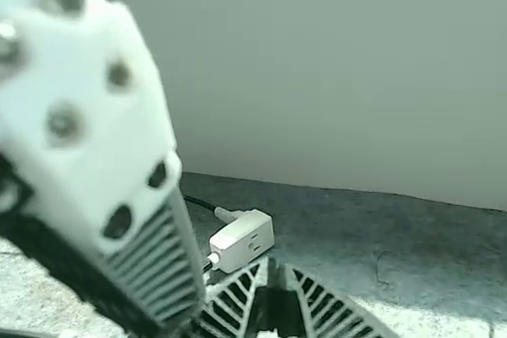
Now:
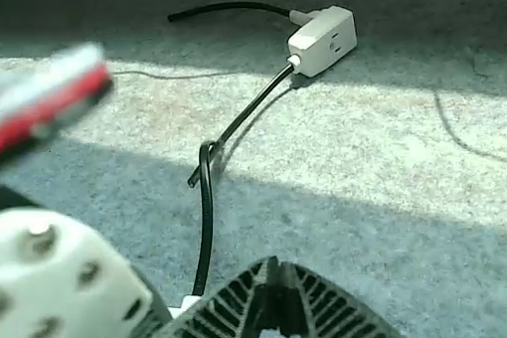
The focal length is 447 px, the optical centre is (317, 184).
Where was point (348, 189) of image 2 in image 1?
hidden
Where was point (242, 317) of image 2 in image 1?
on the gripper
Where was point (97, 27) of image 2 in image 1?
out of view
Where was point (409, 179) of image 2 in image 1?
hidden
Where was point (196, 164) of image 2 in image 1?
hidden
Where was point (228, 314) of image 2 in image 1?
on the gripper
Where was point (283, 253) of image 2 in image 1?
out of view
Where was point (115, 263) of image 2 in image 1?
on the gripper
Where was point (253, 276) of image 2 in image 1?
on the gripper
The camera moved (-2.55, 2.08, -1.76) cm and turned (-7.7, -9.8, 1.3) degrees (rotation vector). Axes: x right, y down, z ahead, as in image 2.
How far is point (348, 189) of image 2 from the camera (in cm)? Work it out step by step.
Same point in image 1: hidden, so can't triangulate
Depth by eye: about 24.8 cm
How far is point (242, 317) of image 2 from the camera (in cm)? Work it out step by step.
Same point in image 1: it moves with the camera, so can't triangulate
Depth by eye: about 10.1 cm
